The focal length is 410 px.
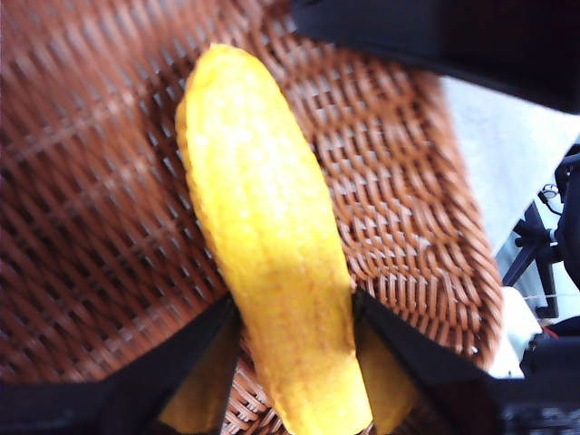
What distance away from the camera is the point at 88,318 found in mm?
143

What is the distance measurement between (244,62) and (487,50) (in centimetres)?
7.4

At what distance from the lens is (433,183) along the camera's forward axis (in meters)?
0.170

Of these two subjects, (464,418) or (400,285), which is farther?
(400,285)

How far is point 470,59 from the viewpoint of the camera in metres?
0.131

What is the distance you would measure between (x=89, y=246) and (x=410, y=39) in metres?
0.130

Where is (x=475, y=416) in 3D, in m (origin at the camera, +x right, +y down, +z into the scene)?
(0.026, 0.029, 0.061)

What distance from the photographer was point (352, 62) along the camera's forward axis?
162mm

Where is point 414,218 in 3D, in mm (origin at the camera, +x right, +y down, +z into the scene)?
(52, 0, 183)

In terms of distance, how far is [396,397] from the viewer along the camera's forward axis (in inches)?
3.64

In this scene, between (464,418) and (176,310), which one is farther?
(176,310)

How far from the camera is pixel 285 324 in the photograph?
0.390ft

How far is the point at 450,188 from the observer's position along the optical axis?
167 mm

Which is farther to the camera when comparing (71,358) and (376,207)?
(376,207)

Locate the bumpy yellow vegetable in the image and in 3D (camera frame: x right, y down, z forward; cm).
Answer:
(264, 245), at (-0.9, 0.7, 11.3)

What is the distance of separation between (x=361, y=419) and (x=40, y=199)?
0.123 metres

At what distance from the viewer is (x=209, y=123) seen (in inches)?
4.30

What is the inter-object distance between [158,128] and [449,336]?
15.5cm
